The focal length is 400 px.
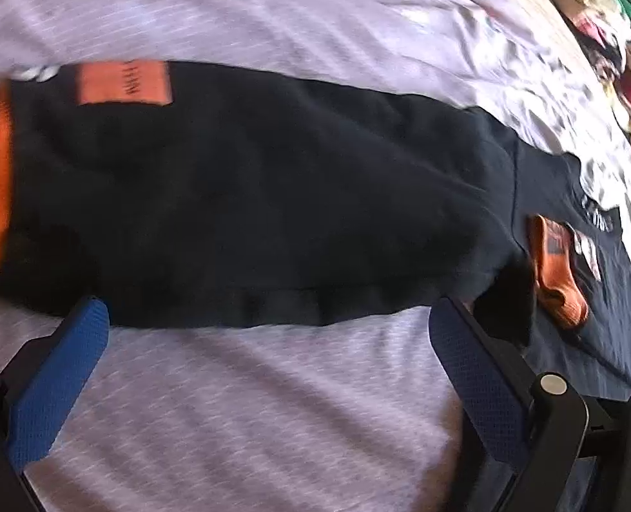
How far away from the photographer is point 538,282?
0.272m

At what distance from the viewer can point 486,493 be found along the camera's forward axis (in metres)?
0.171

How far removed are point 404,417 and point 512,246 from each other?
123 mm

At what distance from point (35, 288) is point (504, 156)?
0.315 m

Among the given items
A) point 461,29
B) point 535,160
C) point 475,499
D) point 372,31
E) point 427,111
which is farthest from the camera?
point 461,29

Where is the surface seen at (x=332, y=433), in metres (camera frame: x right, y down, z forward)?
(0.008, 0.072, 0.150)

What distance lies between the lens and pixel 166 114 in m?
0.158

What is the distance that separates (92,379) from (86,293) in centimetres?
3.0

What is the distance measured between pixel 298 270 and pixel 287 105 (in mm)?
88

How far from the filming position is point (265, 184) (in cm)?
17.2

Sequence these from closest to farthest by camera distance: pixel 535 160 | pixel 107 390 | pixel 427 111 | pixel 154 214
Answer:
pixel 107 390 → pixel 154 214 → pixel 427 111 → pixel 535 160

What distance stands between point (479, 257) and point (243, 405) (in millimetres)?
148

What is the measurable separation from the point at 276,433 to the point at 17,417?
0.100 m

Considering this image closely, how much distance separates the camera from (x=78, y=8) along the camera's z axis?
0.491 feet

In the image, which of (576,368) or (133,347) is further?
(576,368)

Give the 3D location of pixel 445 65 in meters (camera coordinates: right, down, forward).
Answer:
(0.125, -0.169, 0.323)

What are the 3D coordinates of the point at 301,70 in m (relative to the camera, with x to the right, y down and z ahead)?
(-0.007, -0.108, 0.215)

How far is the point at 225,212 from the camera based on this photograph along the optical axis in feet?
0.517

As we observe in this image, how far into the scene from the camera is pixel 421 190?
8.53 inches

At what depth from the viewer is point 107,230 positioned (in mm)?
129

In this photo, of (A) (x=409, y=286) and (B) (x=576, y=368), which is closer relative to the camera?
(A) (x=409, y=286)

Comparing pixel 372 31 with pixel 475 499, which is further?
pixel 372 31

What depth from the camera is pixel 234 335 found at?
0.147 meters
